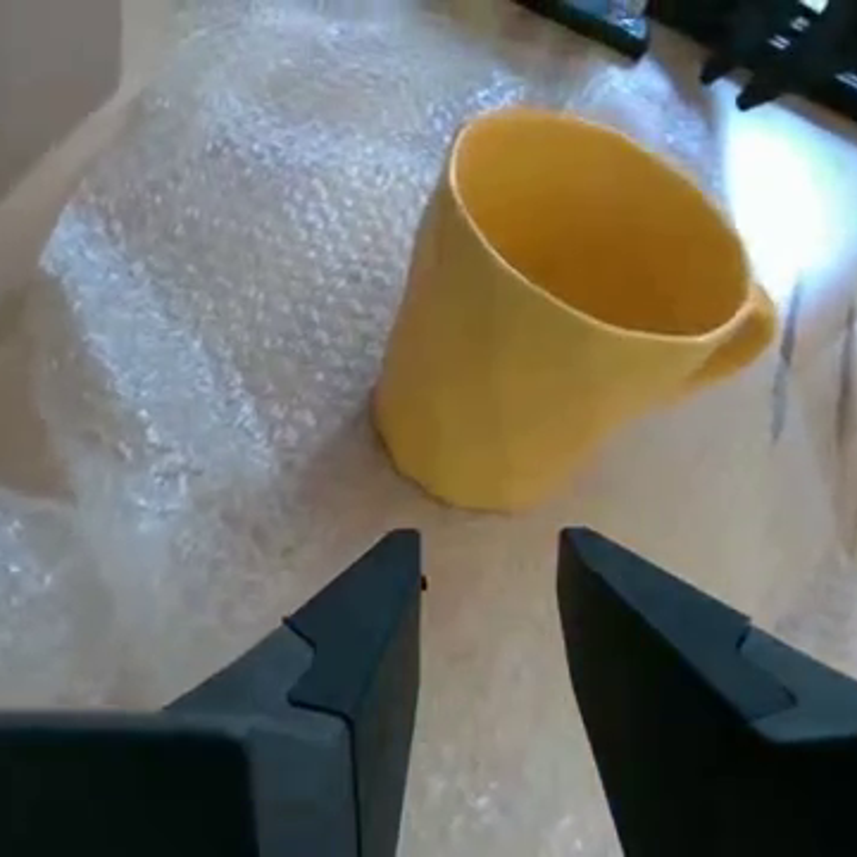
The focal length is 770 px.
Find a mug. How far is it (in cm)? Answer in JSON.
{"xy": [527, 313], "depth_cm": 18.3}
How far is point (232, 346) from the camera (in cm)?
26.6
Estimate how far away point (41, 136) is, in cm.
28.8
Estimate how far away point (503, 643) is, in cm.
23.1
